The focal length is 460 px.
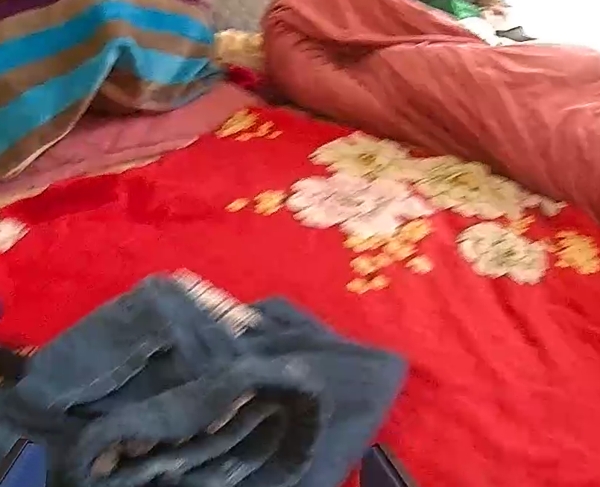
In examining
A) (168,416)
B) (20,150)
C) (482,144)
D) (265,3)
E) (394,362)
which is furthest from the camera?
(265,3)

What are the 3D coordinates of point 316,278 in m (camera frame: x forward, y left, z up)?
(0.385, -0.014, -0.029)

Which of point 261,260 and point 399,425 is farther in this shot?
point 261,260

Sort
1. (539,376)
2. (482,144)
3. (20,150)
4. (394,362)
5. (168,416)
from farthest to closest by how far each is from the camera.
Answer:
(482,144)
(20,150)
(539,376)
(394,362)
(168,416)

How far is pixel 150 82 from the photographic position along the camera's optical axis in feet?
2.188

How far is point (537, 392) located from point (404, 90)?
57.0 cm

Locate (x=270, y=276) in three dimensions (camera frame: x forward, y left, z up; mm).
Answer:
(384, 25, -28)

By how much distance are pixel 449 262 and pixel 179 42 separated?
571 mm

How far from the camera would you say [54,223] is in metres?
0.453

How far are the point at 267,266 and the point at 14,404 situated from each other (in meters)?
0.244

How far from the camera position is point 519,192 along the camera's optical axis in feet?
1.961

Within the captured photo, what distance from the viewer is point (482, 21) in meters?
1.778

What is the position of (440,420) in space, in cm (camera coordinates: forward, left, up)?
(26.1, -9.1, -10.4)

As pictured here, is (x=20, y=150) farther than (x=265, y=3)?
No

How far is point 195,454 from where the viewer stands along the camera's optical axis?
0.571ft

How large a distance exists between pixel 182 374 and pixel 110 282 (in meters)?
0.175

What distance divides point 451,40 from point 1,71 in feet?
2.470

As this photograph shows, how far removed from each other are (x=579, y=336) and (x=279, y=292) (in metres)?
0.278

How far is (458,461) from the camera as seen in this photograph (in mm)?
234

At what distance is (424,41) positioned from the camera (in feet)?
2.579

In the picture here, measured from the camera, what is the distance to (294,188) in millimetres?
552

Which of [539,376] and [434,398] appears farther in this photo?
[539,376]

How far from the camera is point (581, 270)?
451 mm
